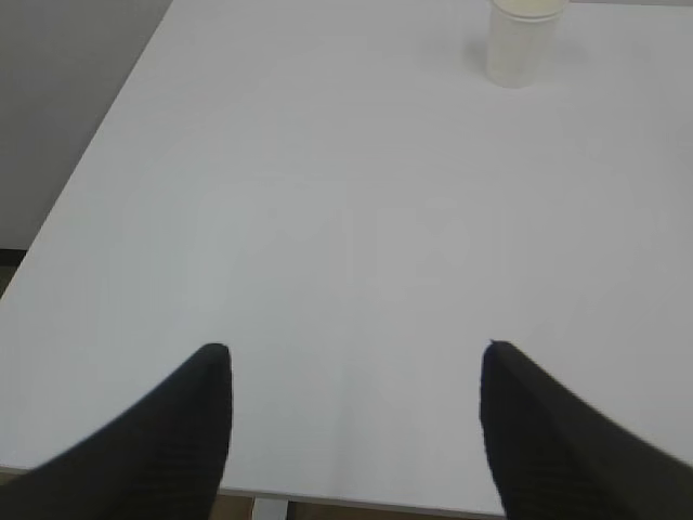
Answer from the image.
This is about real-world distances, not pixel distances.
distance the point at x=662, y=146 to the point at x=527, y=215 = 6.8 inches
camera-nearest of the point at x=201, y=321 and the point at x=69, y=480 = the point at x=69, y=480
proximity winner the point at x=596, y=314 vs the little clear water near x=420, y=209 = no little clear water in view
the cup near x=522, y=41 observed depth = 20.0 inches
